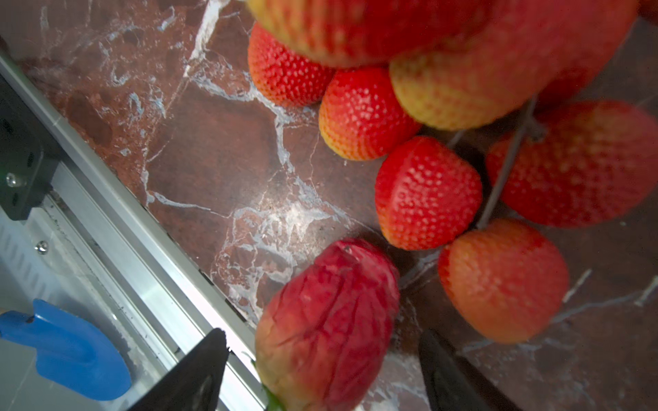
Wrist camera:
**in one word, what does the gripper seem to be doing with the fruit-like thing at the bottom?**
grasping

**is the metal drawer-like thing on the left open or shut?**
it's open

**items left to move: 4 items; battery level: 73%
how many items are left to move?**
4 items

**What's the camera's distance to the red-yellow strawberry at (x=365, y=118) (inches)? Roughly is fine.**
3 in

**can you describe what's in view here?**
a dark reddish-brown marble-look surface has a bunch of bumpy red and yellow fruits on it, with a smoother red and green fruit-like item near the bottom. on the left there's a pale compartment with a metal edge and a small blue scoop inside. dark gripper fingers poke in from the bottom edge.

